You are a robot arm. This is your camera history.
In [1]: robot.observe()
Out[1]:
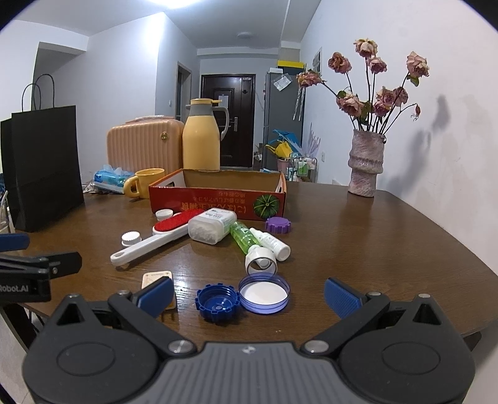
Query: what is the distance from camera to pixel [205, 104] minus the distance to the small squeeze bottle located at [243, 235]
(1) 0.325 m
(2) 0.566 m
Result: (1)
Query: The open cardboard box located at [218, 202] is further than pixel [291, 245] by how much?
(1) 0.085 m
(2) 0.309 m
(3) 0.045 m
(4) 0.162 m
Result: (1)
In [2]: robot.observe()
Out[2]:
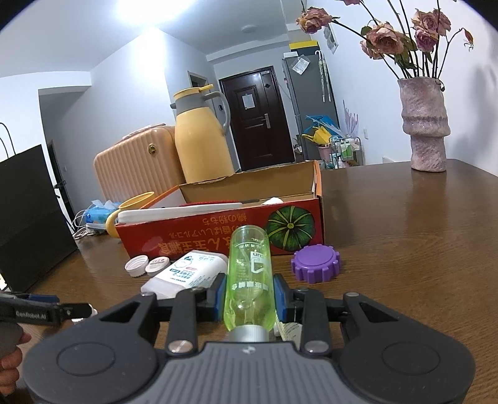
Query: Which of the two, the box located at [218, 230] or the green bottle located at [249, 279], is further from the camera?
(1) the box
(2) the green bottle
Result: (1)
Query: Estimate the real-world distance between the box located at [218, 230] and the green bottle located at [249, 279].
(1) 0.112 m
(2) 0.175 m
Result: (2)
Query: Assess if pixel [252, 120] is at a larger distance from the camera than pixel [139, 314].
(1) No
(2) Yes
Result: (2)
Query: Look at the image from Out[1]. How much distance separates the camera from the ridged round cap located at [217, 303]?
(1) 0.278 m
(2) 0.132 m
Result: (1)
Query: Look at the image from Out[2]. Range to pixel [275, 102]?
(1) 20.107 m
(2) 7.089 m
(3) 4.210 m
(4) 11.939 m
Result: (3)
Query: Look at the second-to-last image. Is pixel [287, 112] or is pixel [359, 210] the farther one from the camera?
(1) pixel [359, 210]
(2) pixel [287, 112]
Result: (2)
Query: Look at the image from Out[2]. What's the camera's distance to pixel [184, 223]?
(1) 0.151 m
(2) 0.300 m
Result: (2)
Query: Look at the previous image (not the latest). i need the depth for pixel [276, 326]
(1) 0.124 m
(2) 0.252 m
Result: (2)
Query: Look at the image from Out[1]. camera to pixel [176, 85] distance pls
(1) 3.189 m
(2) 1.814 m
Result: (1)
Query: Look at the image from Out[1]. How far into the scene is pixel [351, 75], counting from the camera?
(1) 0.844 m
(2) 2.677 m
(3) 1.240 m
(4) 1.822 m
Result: (3)
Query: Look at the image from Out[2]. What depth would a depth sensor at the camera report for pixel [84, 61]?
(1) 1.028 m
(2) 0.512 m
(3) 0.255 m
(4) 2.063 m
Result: (4)
